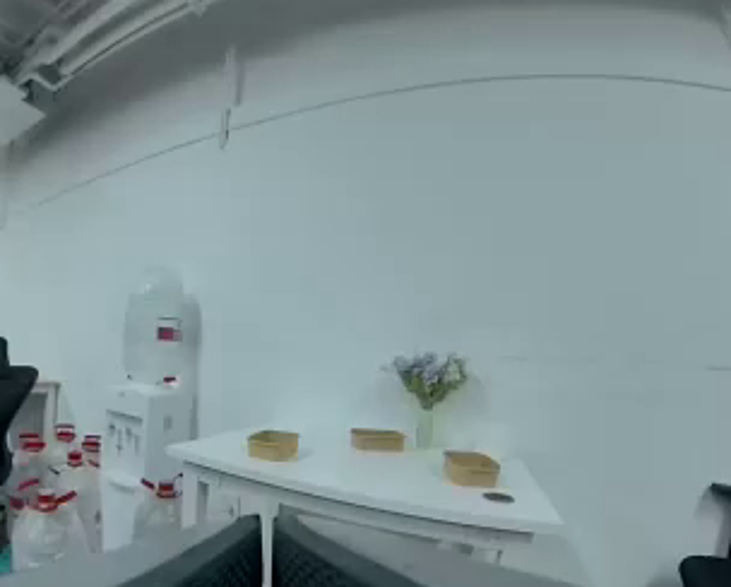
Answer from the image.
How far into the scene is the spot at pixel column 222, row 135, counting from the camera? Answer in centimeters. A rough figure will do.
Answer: The depth is 178 cm.
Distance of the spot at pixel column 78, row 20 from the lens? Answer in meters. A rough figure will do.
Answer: Estimated at 1.57 m.
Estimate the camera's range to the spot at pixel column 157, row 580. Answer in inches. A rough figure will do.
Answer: 2 in from the camera.
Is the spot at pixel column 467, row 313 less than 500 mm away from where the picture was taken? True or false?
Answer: false
